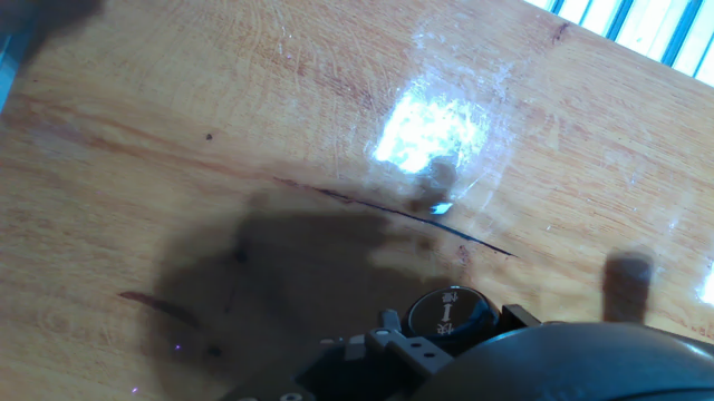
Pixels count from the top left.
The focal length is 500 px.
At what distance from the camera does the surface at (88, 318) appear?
14.4 in
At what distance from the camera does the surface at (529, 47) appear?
14.0 in
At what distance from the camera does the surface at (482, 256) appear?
14.4 in
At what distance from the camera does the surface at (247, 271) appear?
14.4 in
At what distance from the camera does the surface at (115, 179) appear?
14.1 in
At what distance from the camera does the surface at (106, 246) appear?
14.3 in
